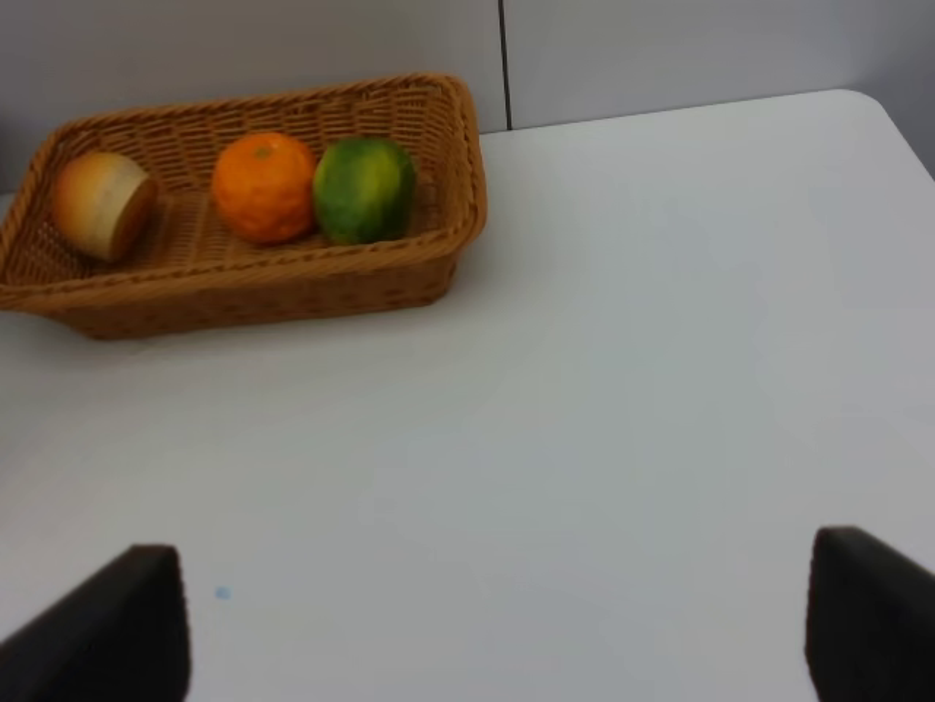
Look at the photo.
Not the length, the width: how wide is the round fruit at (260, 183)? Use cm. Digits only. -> 6.4
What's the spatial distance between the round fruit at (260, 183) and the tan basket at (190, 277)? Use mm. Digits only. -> 94
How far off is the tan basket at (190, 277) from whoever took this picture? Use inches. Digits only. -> 19.8
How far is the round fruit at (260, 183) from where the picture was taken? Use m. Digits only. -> 0.566
